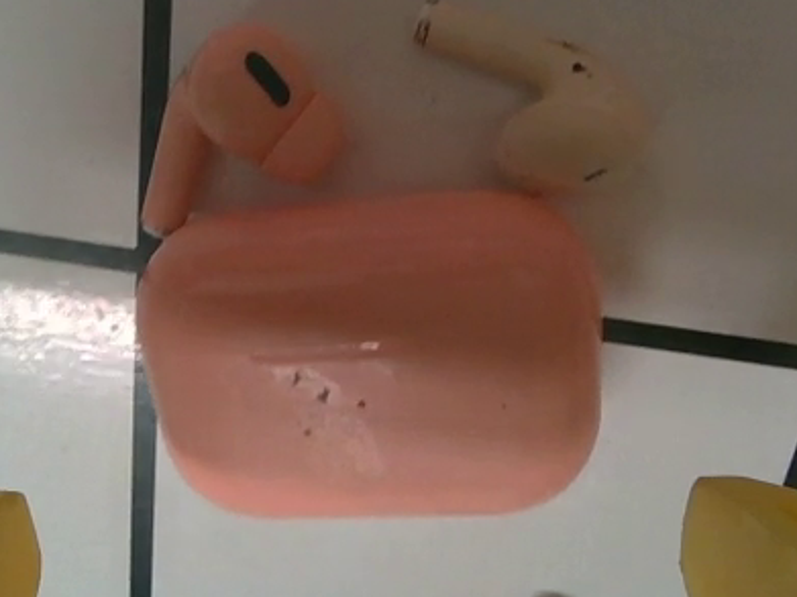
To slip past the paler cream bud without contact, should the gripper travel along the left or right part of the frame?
Left

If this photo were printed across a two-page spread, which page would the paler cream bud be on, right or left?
Right

